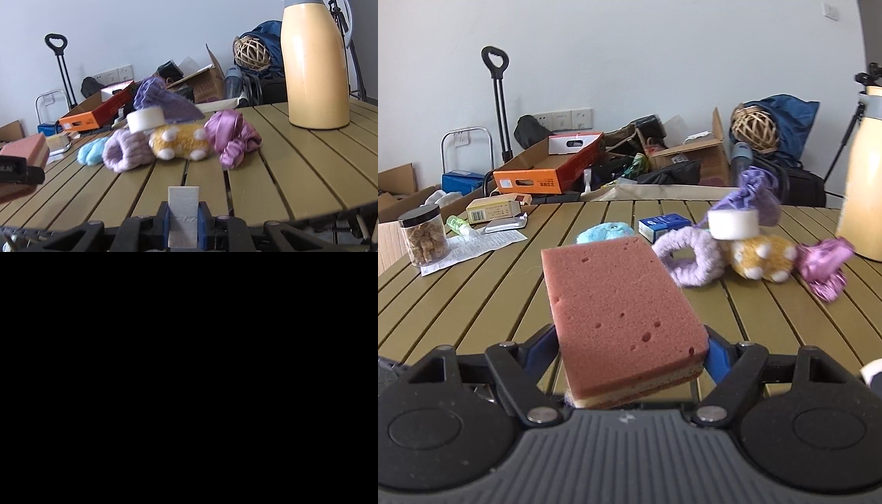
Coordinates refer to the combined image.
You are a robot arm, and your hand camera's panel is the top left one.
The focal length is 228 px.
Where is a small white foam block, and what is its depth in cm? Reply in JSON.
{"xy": [183, 214], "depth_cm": 12.8}
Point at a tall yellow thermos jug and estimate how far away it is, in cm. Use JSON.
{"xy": [315, 60], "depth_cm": 34.0}
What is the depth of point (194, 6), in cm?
107.5
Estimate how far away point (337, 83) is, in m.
0.34
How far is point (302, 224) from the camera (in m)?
0.19
